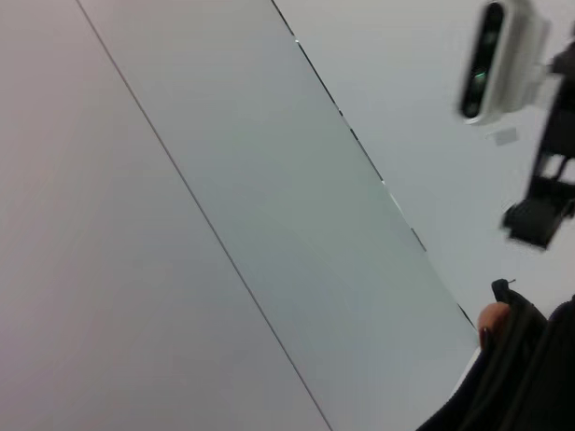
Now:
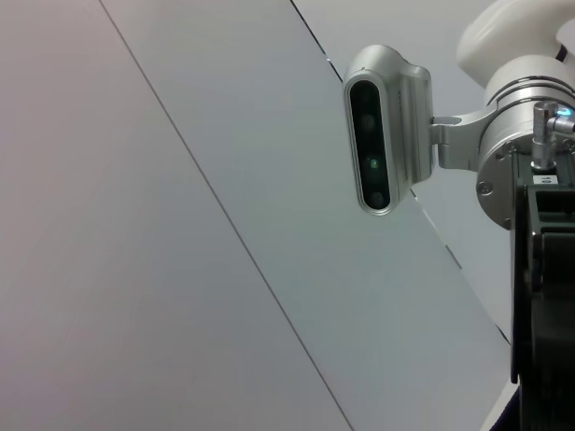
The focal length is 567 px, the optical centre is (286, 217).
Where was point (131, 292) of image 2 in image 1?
[96, 276]
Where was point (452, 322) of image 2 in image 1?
[417, 304]
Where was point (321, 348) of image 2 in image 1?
[289, 331]
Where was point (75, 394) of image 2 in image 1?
[39, 380]
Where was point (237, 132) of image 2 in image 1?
[205, 114]
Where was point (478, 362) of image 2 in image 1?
[441, 342]
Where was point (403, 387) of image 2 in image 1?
[369, 368]
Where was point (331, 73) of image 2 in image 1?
[301, 55]
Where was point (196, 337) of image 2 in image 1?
[164, 321]
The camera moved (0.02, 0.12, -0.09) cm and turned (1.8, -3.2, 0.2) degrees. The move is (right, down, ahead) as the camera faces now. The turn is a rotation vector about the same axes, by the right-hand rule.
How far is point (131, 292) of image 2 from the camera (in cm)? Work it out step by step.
Same point in image 1: (96, 276)
Lens distortion: small
Corrected for the turn = (96, 276) rotated by (-1.8, 3.2, -0.2) degrees = (130, 294)
Parallax in y = 294 - 292 = 2 px, too small to triangulate
Estimated depth ≈ 47.5 cm
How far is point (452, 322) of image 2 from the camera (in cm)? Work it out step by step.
Same point in image 1: (417, 304)
Lens distortion: small
Corrected for the turn = (417, 304) rotated by (-1.8, 3.2, -0.2) degrees = (452, 323)
Parallax in y = 323 - 322 = 1 px, too small to triangulate
Estimated depth ≈ 78.8 cm
